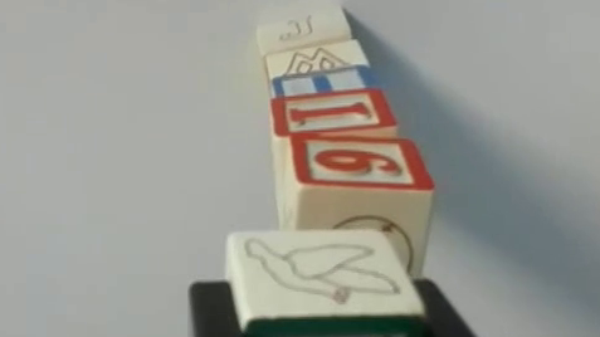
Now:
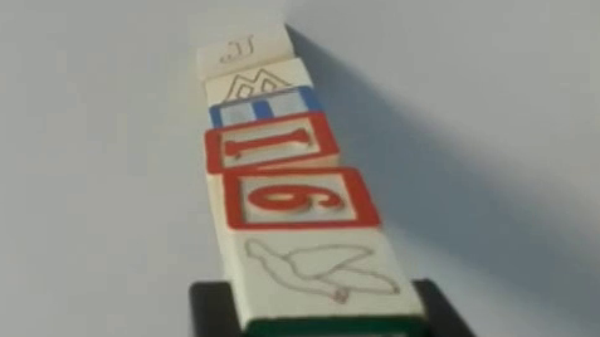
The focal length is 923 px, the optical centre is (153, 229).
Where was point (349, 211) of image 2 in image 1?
[406, 177]
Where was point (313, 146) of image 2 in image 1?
[373, 118]
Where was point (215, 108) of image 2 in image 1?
[277, 80]
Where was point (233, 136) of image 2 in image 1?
[296, 105]
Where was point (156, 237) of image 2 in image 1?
[203, 203]
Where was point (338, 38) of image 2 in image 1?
[392, 27]
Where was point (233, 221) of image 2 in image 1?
[301, 177]
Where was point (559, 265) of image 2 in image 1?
[579, 257]
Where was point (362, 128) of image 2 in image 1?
[411, 112]
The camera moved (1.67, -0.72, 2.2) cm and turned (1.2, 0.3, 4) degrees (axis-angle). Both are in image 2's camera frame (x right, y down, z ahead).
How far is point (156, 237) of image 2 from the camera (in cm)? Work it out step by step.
Same point in image 1: (203, 203)
Lens distortion: small
Without the rotation = (203, 203) rotated by (-1.2, -0.3, -4) degrees = (197, 219)
Disparity in x = 197 - 156 = 41 px
Pixels from centre = 197 - 153 = 44 px
Depth = (focal length × move right - pixels from centre × move ahead) / disparity = (923 × 1.67 - 44 × 2.2) / 41 = (1541.41 - 96.8) / 41 = 1444.61 / 41 = 35.2 cm
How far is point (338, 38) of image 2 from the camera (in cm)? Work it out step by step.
Same point in image 1: (392, 27)
Lens distortion: small
Without the rotation = (392, 27) rotated by (-1.2, -0.3, -4) degrees = (372, 32)
Disparity in x = 372 - 338 = 34 px
Pixels from centre = 372 - 153 = 219 px
Depth = (focal length × move right - pixels from centre × move ahead) / disparity = (923 × 1.67 - 219 × 2.2) / 34 = (1541.41 - 481.8) / 34 = 1059.61 / 34 = 31.2 cm
